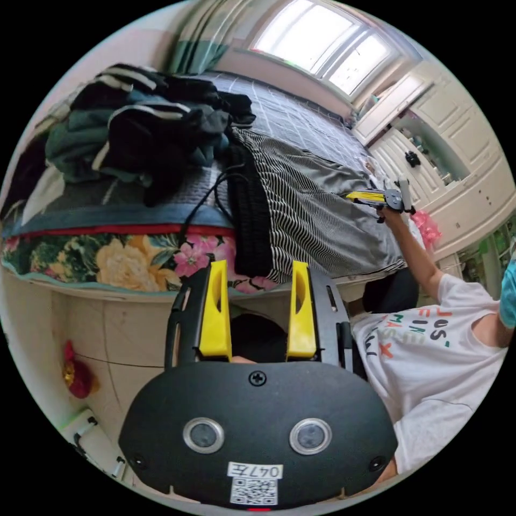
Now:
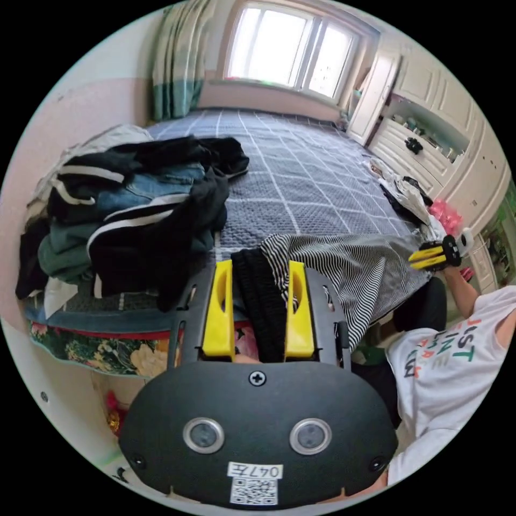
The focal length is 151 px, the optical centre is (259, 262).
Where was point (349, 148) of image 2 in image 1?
[349, 143]
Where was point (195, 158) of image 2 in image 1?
[208, 102]
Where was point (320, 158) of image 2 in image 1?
[320, 140]
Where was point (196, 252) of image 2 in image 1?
[195, 161]
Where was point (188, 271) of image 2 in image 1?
[183, 177]
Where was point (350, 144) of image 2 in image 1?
[351, 141]
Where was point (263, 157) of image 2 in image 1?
[268, 121]
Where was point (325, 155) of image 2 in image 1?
[325, 139]
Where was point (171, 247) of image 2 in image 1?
[180, 141]
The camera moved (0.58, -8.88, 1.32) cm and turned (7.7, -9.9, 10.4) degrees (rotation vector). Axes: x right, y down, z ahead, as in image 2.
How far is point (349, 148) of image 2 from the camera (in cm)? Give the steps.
Match in image 1: (349, 143)
Lens distortion: too large to triangulate
Estimated depth ≈ 92.5 cm
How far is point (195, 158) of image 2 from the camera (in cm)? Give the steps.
Match in image 1: (208, 102)
Lens distortion: too large to triangulate
Estimated depth ≈ 27.7 cm
